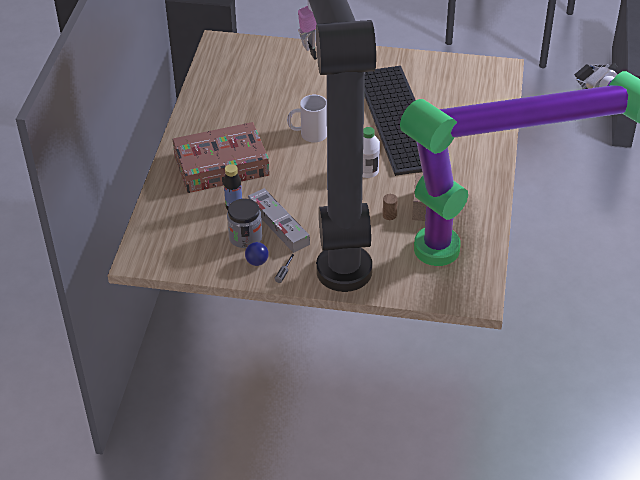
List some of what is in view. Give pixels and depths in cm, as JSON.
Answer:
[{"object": "cylinder", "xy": [390, 206], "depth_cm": 301.7}, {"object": "ball", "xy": [256, 254], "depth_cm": 290.5}]

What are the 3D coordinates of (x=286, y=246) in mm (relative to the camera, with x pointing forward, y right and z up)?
(2990, -81, -16)

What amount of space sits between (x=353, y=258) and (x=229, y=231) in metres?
0.327

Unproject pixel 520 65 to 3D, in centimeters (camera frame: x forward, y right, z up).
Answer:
(348.8, 56.9, 49.5)

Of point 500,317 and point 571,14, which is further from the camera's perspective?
point 571,14

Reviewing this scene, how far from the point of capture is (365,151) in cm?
309.9

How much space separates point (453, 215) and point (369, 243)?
0.211 meters

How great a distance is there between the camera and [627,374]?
11.972ft

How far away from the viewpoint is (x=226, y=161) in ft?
10.237

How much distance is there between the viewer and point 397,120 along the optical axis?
10.813ft

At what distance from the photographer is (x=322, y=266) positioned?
2893mm

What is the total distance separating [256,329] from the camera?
3.787 m

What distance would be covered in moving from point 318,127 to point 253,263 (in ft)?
1.617

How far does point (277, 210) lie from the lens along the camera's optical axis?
3.028m

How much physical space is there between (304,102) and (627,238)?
137.7 cm

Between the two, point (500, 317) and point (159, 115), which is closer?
point (500, 317)

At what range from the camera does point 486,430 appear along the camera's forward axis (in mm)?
3511
